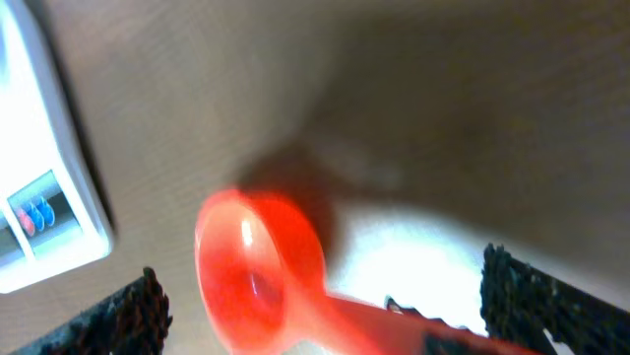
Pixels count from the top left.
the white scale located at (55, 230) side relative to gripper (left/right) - Left
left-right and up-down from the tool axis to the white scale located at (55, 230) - Left: 16.9 cm, down: 4.7 cm
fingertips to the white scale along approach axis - 10.1 cm
